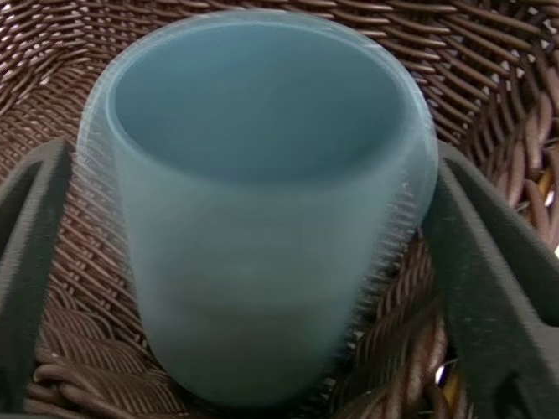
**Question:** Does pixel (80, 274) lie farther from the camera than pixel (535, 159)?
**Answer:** yes

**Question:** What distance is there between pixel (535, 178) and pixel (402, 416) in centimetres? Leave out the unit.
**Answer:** 6.7

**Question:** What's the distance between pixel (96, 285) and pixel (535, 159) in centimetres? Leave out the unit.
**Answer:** 17.0

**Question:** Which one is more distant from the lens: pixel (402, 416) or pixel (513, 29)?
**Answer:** pixel (513, 29)

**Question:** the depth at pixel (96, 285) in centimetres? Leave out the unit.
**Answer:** 22.8

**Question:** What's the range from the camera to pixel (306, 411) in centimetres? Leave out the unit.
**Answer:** 18.4

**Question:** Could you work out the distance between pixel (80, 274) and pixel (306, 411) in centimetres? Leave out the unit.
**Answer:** 11.3

